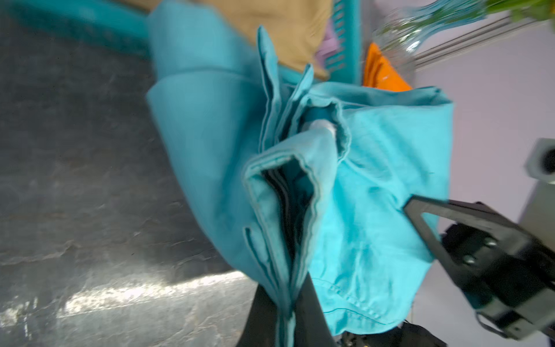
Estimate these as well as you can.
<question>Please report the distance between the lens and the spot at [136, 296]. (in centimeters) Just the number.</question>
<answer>19.2</answer>
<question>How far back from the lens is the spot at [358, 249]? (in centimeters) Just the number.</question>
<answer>18.0</answer>
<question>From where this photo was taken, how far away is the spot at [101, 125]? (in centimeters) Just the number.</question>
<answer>17.7</answer>
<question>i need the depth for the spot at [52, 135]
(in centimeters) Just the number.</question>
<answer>15.9</answer>
